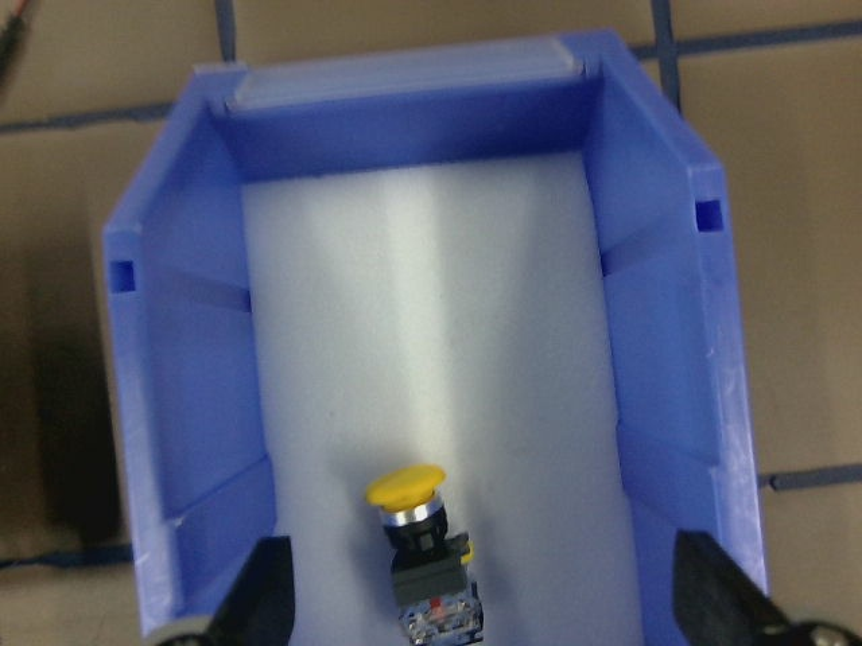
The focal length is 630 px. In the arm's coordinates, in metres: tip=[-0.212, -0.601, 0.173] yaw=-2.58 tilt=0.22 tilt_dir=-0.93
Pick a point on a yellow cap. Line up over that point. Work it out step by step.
Yellow cap: pixel (402, 490)
Where the gripper would land: (465, 472)
Offset right in the picture: about -0.029 m
Offset up in the picture: about -0.003 m
Picture right, in the arm's axes = (cos(yaw), sin(yaw)) = (cos(-2.58), sin(-2.58)) = (-0.846, -0.533)
Picture up, in the arm's axes = (-sin(yaw), cos(yaw)) = (0.533, -0.846)
Move = offset right * picture right + offset up * picture up = -0.029 * (-0.846, -0.533) + (-0.003) * (0.533, -0.846) = (0.023, 0.018) m
Target = tip + move = (-0.212, -0.601) + (0.023, 0.018) = (-0.189, -0.583) m
Length of the move = sqrt(0.023^2 + 0.018^2) = 0.029 m
Lined up before the move (within 0.02 m)? 0.029 >= 0.02, so no
